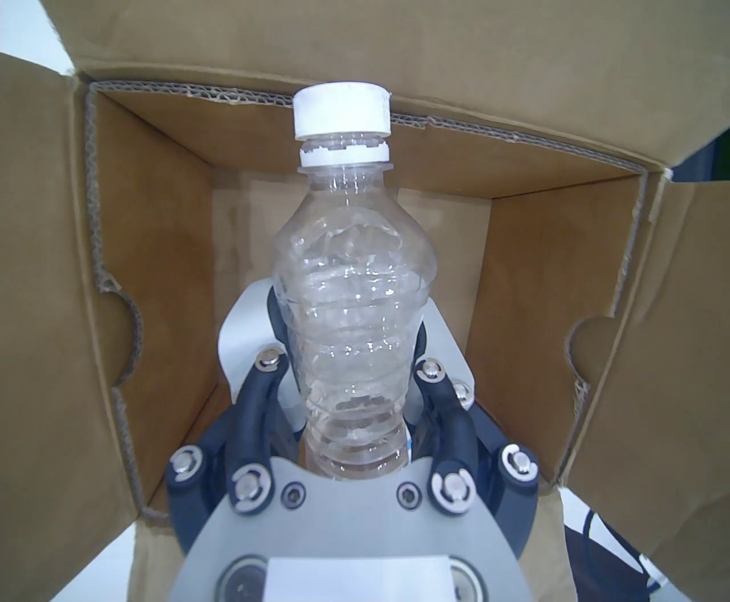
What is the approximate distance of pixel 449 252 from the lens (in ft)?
0.983

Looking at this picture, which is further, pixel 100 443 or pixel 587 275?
pixel 587 275

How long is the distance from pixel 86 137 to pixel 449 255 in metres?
0.293

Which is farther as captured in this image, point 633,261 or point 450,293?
point 450,293

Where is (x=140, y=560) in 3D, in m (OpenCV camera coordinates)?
(-0.133, 0.159, 0.151)

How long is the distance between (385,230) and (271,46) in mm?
91

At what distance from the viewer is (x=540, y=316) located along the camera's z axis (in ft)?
0.761

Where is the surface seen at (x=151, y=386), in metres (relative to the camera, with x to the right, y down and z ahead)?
(-0.130, 0.053, 0.169)

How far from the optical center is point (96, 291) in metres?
0.123

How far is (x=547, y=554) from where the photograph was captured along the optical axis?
7.23 inches

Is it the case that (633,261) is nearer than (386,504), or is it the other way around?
(386,504)

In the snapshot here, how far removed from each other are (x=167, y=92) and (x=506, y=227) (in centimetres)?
28.0

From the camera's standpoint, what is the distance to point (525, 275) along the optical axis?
0.808 feet

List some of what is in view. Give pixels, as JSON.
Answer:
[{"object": "clear plastic bottle", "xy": [351, 297]}]

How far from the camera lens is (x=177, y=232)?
191 mm

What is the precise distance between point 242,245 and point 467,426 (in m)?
0.257

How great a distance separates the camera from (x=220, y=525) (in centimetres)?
5.2

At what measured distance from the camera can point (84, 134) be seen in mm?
105
